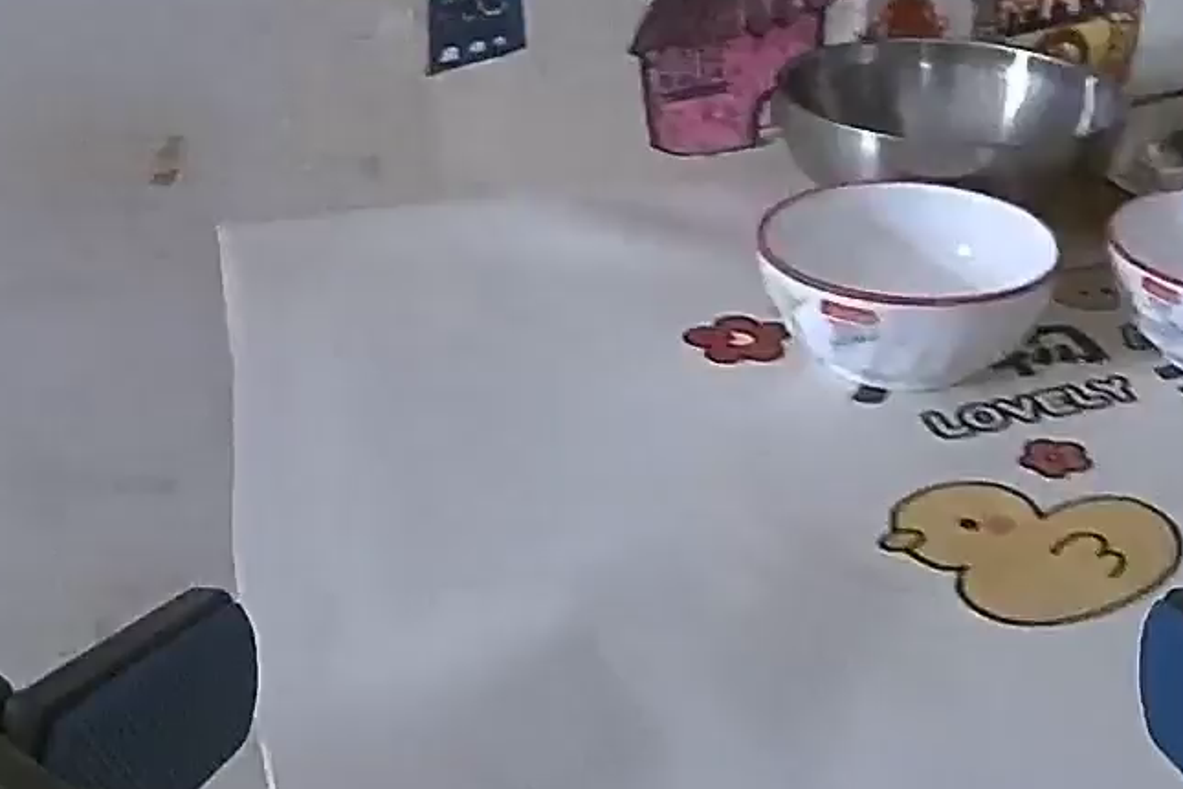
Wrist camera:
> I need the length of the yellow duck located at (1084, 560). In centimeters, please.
7.2
